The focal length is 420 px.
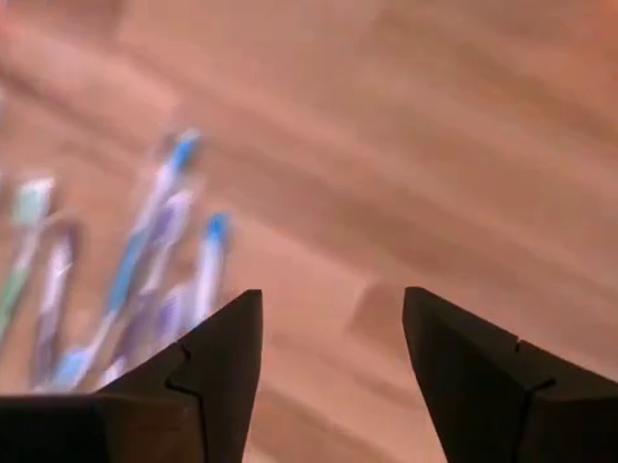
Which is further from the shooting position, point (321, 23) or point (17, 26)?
point (17, 26)

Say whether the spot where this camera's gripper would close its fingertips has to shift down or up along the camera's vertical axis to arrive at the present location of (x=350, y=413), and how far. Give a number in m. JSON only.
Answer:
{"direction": "down", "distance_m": 0.082}

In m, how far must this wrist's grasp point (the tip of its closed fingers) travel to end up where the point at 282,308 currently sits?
0.128

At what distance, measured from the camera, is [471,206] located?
202 mm

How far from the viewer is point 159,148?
0.238m

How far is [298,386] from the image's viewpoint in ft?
0.774

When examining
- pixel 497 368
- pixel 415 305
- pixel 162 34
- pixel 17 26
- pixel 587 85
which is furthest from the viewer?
pixel 17 26

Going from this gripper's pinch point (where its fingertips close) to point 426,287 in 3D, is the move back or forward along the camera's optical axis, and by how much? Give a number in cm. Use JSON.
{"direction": "forward", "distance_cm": 10.3}

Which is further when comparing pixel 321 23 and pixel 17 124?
pixel 17 124

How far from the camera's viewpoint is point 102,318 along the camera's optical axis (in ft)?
0.864

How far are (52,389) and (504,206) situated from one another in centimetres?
30.6

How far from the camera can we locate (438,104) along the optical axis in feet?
0.655

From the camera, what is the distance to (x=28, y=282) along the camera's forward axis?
27.3 centimetres

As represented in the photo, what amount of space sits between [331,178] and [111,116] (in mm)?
137

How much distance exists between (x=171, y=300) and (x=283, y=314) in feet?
0.230

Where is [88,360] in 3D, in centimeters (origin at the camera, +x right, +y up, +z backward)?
(-14.6, -8.5, -27.0)

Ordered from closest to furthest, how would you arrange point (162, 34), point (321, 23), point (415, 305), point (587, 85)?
point (415, 305) → point (587, 85) → point (321, 23) → point (162, 34)

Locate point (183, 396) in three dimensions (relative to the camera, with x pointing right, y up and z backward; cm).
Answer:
(-1.7, -2.2, -5.6)

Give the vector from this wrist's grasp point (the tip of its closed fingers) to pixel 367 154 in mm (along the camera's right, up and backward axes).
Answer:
(21, 57, -102)

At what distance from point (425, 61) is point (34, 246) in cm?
26.1

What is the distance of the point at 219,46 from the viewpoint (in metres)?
0.221

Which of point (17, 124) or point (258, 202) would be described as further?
point (17, 124)

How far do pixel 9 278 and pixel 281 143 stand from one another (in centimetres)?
20.9

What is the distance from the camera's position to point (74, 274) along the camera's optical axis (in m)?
0.264

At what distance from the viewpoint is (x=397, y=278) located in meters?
0.215

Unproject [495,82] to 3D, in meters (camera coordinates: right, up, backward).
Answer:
(0.086, 0.068, -0.193)

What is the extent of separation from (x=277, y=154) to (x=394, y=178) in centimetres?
6.3
